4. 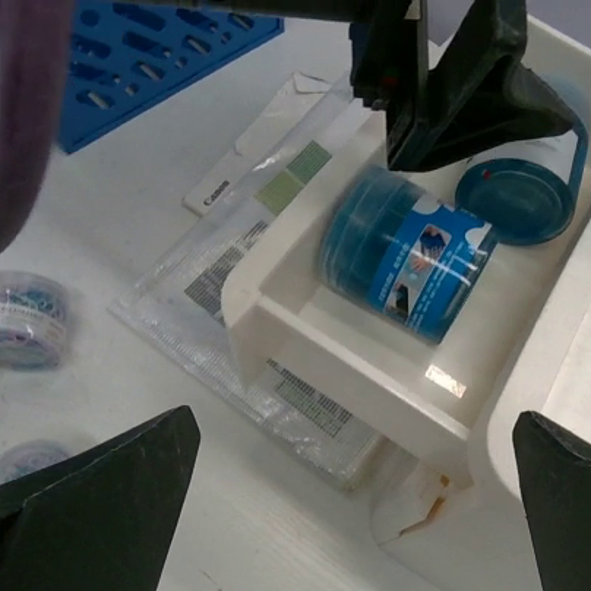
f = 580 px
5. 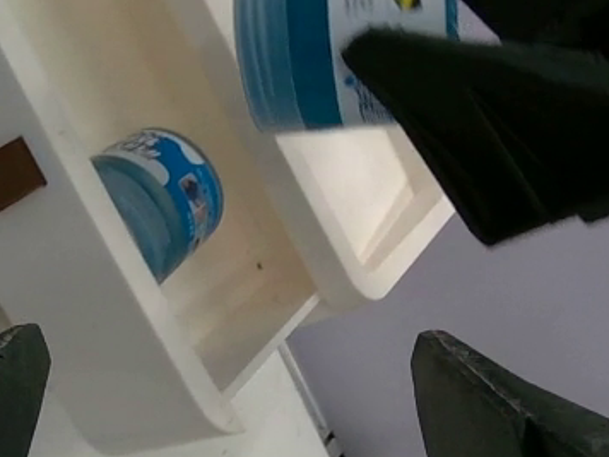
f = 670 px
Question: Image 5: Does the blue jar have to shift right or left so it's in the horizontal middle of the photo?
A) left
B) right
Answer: B)

